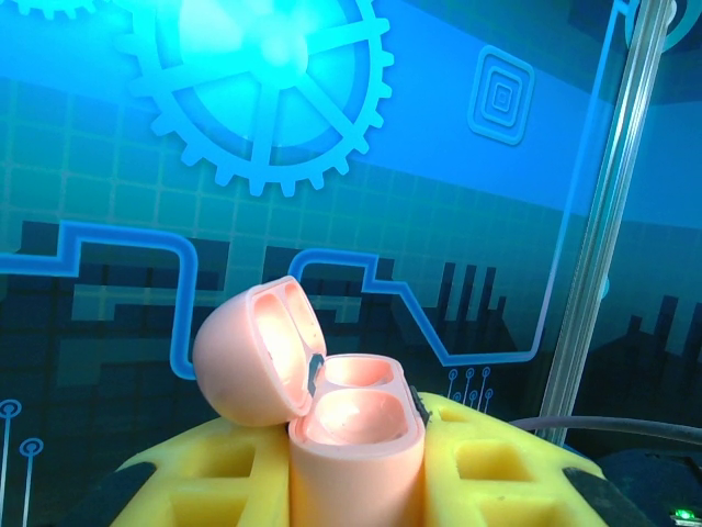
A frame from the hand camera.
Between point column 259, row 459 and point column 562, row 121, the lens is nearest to point column 259, row 459.
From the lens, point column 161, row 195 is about 0.40 m away.
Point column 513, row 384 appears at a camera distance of 0.73 m.
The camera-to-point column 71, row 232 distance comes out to 0.37 m.
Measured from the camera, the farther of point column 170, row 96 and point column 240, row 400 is point column 170, row 96.
